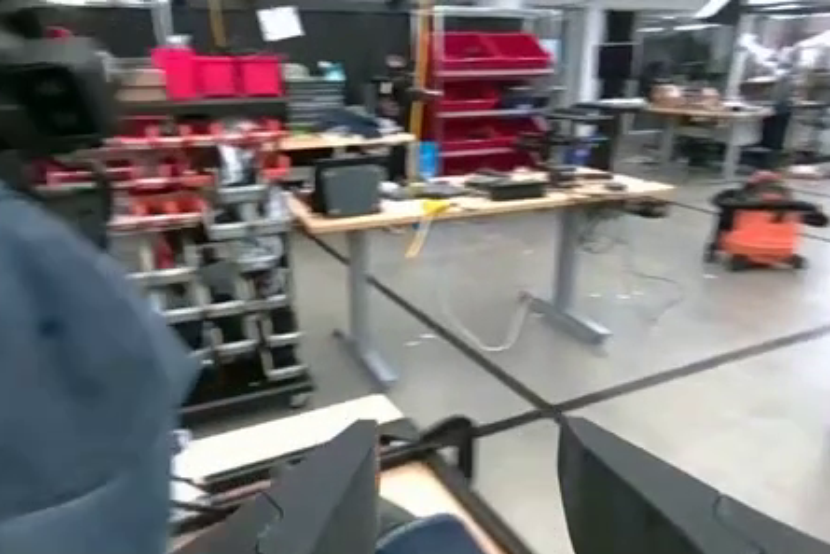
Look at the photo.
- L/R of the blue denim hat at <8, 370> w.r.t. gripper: Left
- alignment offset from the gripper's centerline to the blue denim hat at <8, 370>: 20.6 cm to the left / 6.1 cm down
